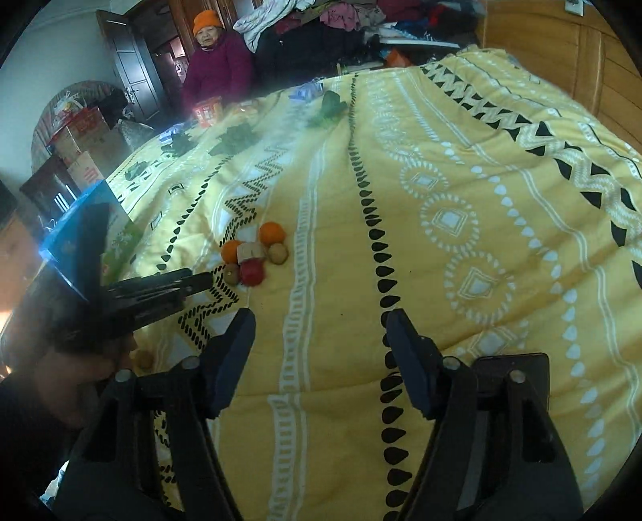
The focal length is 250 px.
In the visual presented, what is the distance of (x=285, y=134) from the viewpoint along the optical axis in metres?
0.55

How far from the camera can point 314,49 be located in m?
0.95

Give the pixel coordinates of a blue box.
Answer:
(80, 225)

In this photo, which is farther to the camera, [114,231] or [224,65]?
[224,65]

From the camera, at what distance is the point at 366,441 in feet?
0.46

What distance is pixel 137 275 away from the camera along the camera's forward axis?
12.47 inches

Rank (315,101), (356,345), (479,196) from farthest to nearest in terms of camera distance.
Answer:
(315,101) > (479,196) > (356,345)

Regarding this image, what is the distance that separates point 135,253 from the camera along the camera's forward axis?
35.2 cm

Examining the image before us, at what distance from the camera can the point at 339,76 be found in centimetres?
87.7

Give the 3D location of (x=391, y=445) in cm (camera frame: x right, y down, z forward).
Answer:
(5.2, 13.4, 12.9)

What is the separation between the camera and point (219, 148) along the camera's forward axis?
1.780 ft

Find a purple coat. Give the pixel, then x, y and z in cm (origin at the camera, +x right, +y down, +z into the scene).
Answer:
(219, 60), at (-56.5, -112.6, 101.1)

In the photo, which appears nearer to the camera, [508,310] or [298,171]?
[508,310]

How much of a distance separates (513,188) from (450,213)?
108 millimetres

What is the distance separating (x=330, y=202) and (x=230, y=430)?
29.3 centimetres

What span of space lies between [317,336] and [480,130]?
0.46m

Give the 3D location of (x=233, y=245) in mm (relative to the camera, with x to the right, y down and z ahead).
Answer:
(-104, -13, 298)

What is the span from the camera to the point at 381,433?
0.458 ft

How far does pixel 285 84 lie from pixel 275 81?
0.204ft
